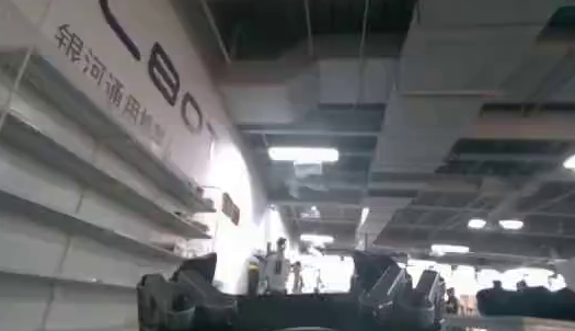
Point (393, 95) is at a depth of 4.6 m.
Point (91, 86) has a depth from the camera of 2.5 m.
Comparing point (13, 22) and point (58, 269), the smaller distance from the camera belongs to point (13, 22).
